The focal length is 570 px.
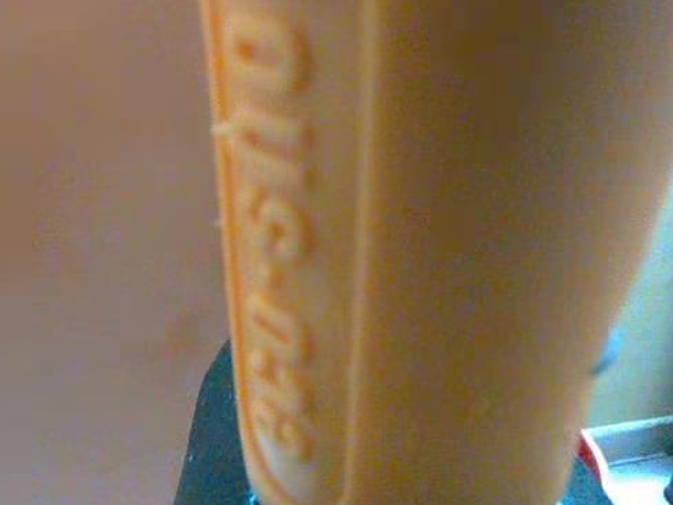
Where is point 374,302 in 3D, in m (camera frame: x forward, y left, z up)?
(0.057, -0.004, -0.005)

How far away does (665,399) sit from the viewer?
968 millimetres

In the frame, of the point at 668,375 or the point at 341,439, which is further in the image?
the point at 668,375

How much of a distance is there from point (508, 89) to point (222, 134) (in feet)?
0.098

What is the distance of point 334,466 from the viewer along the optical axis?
0.068 metres

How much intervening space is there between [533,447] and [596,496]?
0.053ft

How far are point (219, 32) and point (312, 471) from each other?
0.052 metres

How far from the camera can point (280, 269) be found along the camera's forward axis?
0.061 meters

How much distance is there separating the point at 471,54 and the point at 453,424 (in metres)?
0.039

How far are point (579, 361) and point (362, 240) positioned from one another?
0.027 m

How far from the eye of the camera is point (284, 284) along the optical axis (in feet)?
0.202

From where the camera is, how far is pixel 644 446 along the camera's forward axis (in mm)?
1000

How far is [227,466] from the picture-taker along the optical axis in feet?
0.253

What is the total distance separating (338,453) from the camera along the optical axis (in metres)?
0.067

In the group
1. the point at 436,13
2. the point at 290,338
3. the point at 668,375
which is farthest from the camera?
the point at 668,375

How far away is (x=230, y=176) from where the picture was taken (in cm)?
6.1

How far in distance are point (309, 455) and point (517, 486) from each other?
0.079 feet

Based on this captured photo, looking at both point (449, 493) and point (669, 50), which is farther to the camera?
point (449, 493)

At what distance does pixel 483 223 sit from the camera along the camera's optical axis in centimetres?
5.2

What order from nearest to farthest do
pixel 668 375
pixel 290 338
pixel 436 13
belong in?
pixel 436 13, pixel 290 338, pixel 668 375

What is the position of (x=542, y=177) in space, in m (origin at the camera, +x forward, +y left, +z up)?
(0.049, -0.018, 0.006)

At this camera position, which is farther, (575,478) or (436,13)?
(575,478)

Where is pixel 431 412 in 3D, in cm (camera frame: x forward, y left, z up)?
(6.2, -1.0, -1.7)
